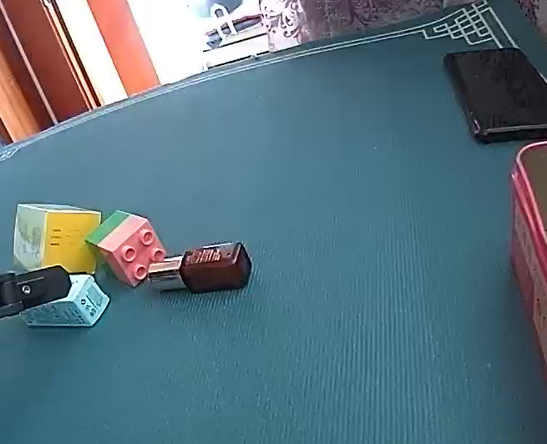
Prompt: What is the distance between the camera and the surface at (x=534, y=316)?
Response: 20.2 centimetres

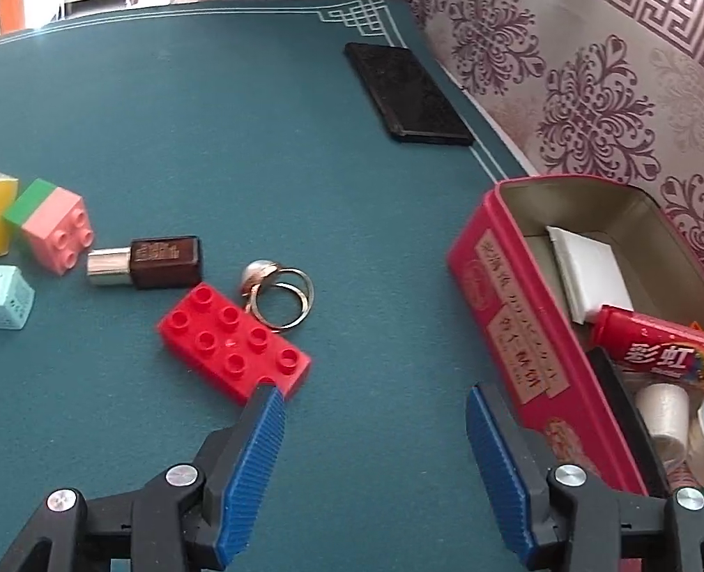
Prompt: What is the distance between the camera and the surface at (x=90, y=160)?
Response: 24.1 centimetres

